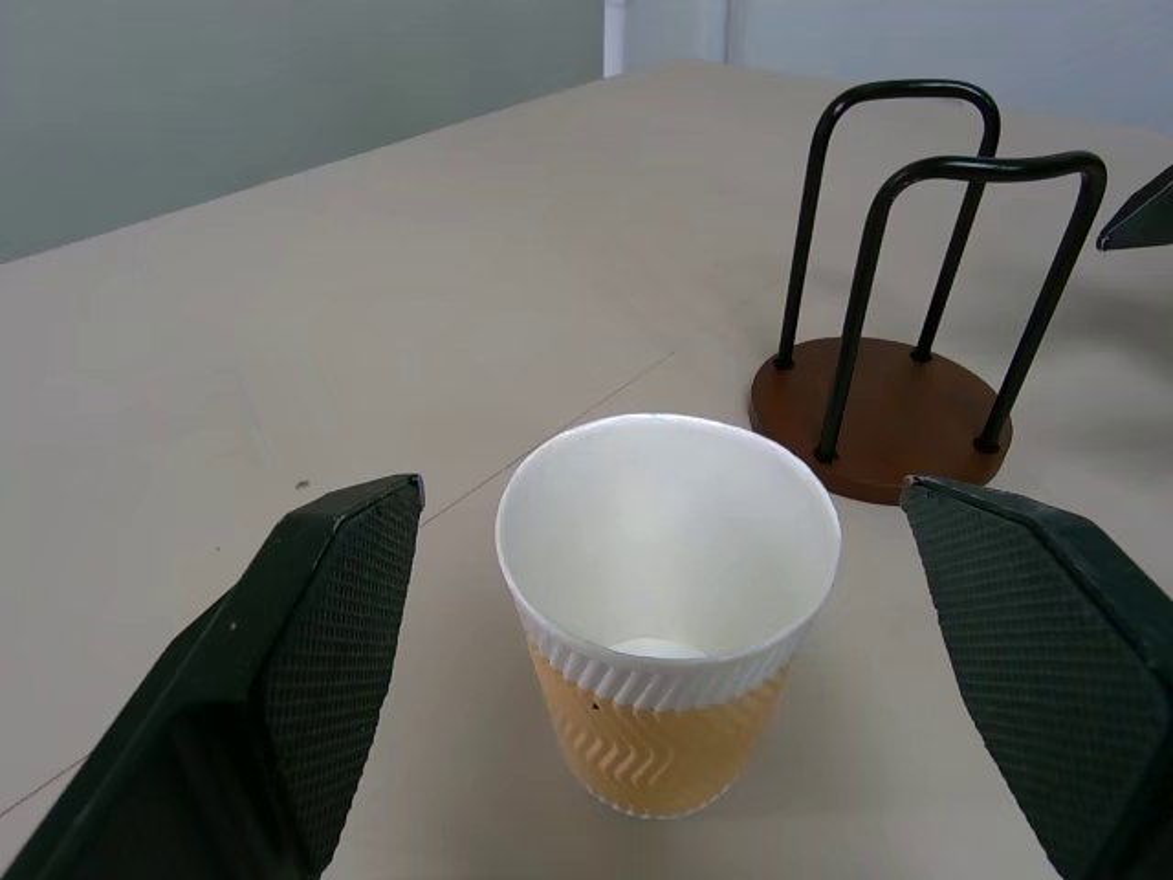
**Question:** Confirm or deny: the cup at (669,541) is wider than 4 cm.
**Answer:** yes

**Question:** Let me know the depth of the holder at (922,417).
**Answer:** roughly 29.8 cm

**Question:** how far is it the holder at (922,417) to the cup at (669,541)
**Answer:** roughly 15.8 cm

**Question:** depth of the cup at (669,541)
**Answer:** roughly 19.8 cm

